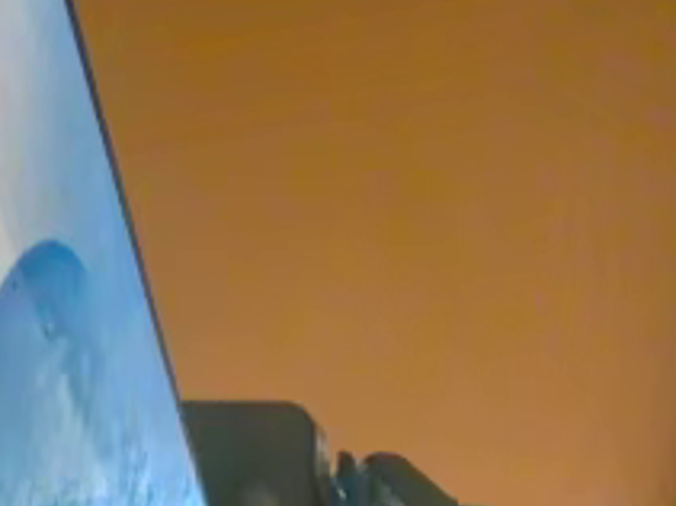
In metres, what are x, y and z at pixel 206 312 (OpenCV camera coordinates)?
(-0.114, 0.050, 0.894)

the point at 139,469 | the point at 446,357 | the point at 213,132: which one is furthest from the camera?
the point at 446,357

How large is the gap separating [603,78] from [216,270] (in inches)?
13.52

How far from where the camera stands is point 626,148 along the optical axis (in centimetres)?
87.4

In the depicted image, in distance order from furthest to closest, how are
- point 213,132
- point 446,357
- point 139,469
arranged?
point 446,357, point 213,132, point 139,469

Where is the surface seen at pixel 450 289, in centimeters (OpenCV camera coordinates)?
(8.7, 2.8, 90.1)

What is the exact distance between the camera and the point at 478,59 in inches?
33.14

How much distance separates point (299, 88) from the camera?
0.838m

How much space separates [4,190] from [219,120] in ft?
2.468

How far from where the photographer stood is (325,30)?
0.826 m

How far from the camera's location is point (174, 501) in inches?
5.81

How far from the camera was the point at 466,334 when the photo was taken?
2.999 ft

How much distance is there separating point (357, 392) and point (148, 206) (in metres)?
0.238

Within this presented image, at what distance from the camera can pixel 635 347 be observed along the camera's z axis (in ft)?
3.044

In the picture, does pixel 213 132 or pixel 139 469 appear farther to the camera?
pixel 213 132

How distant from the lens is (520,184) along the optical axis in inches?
34.50

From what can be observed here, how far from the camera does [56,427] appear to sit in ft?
0.358

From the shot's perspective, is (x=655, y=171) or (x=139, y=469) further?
(x=655, y=171)

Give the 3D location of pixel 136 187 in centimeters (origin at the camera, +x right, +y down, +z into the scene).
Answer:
(-16.8, -5.4, 85.5)

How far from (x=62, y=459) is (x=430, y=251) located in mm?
785

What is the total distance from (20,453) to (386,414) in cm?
84.0

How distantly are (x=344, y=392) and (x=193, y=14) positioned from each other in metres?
0.345
